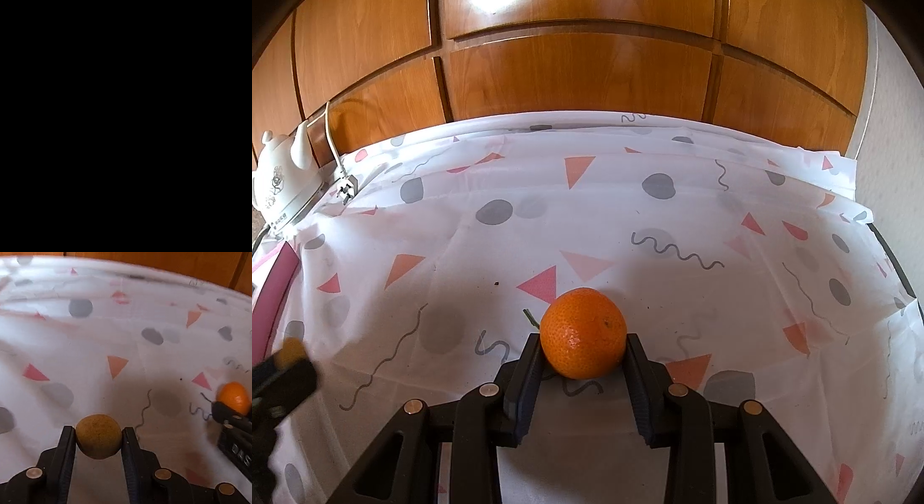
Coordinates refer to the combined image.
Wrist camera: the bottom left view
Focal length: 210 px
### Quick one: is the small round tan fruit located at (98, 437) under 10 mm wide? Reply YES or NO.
NO

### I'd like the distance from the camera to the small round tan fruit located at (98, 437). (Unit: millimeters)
Approximately 106 mm.

